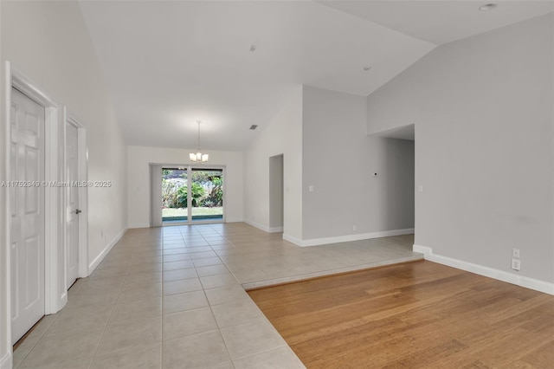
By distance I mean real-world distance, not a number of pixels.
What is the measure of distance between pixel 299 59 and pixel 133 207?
6173 millimetres

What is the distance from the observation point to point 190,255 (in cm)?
448

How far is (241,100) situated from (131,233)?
442 centimetres

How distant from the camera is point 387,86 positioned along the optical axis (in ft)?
17.0

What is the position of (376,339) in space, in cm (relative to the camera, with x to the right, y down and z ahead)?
(84, 132, 215)

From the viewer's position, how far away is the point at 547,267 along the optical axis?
311 centimetres

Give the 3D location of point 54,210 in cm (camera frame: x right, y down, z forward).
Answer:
(-210, 25, 240)

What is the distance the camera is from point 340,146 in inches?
214

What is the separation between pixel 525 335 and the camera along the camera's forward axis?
2234 millimetres

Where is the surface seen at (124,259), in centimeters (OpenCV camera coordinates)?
(-251, 123, 418)

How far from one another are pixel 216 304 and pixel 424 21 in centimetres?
451

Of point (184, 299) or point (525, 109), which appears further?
point (525, 109)

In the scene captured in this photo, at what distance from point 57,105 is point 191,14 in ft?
6.24

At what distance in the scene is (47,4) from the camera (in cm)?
227

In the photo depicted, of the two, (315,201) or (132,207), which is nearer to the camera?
(315,201)

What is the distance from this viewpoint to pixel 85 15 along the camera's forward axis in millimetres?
3154

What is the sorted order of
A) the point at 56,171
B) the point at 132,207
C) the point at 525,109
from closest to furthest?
the point at 56,171 < the point at 525,109 < the point at 132,207

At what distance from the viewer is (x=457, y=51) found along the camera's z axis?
4016 mm

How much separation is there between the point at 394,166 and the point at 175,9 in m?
5.33

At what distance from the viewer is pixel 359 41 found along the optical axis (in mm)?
3930

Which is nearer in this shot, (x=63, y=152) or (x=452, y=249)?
(x=63, y=152)

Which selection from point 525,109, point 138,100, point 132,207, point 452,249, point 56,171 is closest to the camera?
point 56,171

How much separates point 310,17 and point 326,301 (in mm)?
3610
